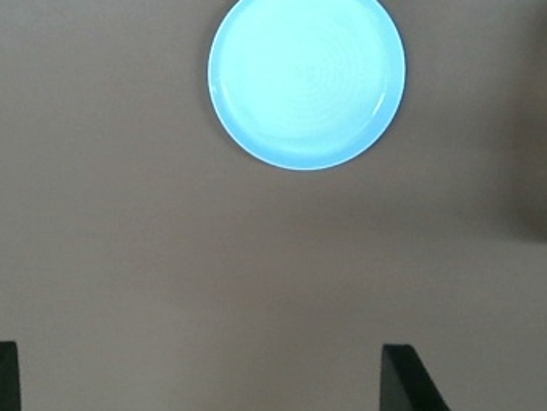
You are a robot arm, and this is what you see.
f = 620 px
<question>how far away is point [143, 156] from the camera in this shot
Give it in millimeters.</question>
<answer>Looks like 610 millimeters.</answer>
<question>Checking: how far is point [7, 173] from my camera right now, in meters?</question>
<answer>Looks like 0.610 meters.</answer>
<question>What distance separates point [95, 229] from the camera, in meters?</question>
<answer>Estimated at 0.630 meters.</answer>
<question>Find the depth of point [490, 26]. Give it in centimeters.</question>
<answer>That's 58.7 centimeters.</answer>
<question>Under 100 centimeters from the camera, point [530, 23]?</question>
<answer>Yes.</answer>
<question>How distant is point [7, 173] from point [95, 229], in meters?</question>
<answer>Roughly 0.106 meters.</answer>
